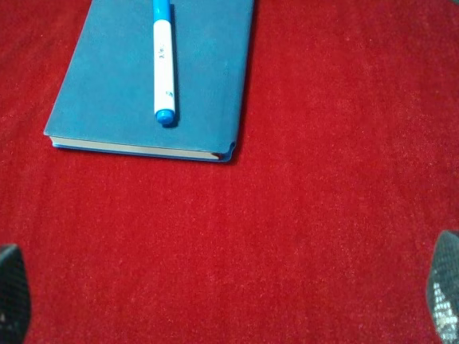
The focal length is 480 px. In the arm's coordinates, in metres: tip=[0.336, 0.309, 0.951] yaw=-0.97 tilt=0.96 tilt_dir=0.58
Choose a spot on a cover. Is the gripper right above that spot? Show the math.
Cover: pixel (212, 65)
Spot straight below the gripper: below the picture
Error right in the picture ≈ 0.009 m
Error up in the picture ≈ 0.246 m
Picture right, in the arm's axes = (cos(yaw), sin(yaw)) = (cos(-0.97), sin(-0.97)) = (0.565, -0.825)
Picture up, in the arm's axes = (-sin(yaw), cos(yaw)) = (0.825, 0.565)
Move = error right × picture right + error up × picture up = 0.009 × (0.565, -0.825) + 0.246 × (0.825, 0.565) = (0.208, 0.132) m
New position = tip + move = (0.336, 0.309) + (0.208, 0.132) = (0.544, 0.441) m
Length of the move = √(0.208² + 0.132²) = 0.246 m
Lined up (within 0.02 m)? 0.246 ≥ 0.02, so no
